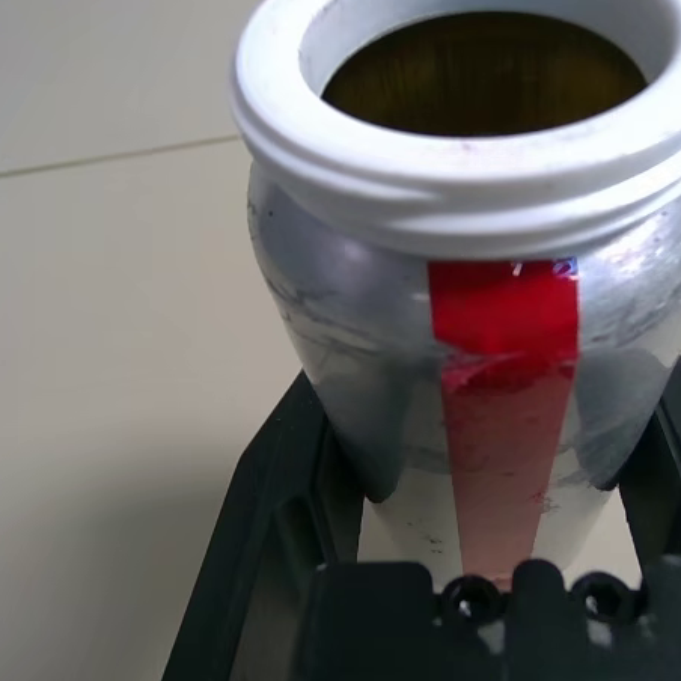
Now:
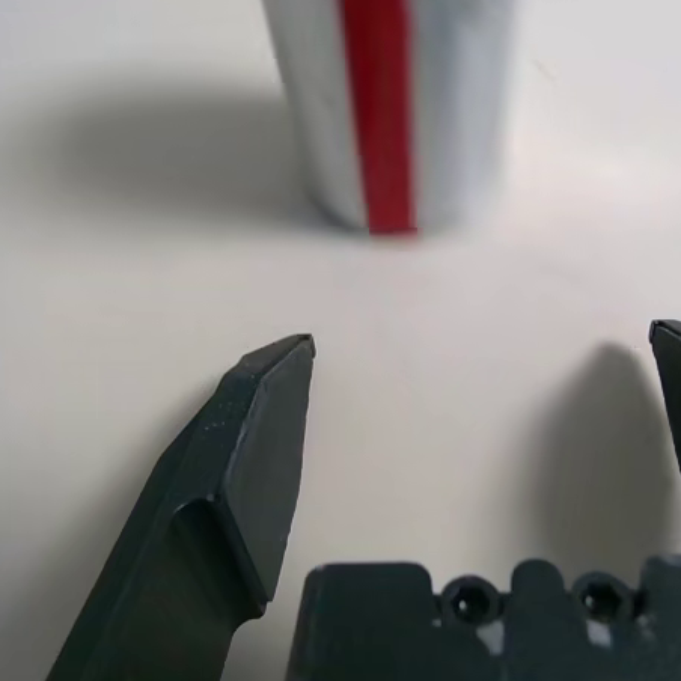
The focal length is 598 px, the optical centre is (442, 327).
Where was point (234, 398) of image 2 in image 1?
on the gripper
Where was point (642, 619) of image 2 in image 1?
on the gripper
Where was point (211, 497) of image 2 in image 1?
on the gripper
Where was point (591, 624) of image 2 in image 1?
on the gripper
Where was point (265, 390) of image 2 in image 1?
on the gripper
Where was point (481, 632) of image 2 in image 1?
on the gripper
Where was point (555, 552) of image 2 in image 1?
out of view
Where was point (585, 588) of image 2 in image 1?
on the gripper
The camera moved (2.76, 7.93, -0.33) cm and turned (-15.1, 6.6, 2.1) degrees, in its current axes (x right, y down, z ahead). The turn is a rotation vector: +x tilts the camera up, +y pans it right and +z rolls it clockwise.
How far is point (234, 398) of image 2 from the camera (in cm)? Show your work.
In image 1: it moves with the camera, so can't triangulate
Depth: about 9.5 cm
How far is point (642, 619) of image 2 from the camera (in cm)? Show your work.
In image 1: it moves with the camera, so can't triangulate
Depth: about 5.7 cm
